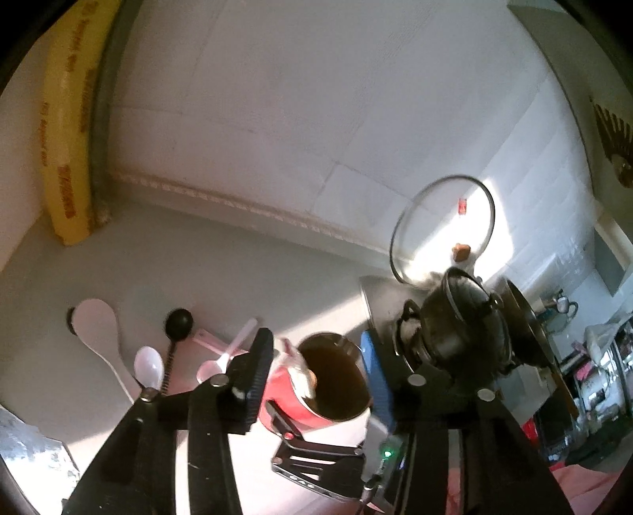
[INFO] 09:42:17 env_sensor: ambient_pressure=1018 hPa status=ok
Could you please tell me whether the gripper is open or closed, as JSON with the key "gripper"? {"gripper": "open"}
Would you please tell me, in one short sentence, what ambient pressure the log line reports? The reported ambient pressure is 1018 hPa.
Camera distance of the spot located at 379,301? 0.504 meters
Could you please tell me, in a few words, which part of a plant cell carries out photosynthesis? The chloroplast
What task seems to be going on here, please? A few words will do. Handling kitchen items on a counter
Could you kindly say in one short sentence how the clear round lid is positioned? The lid is standing upright, leaning against the wall.
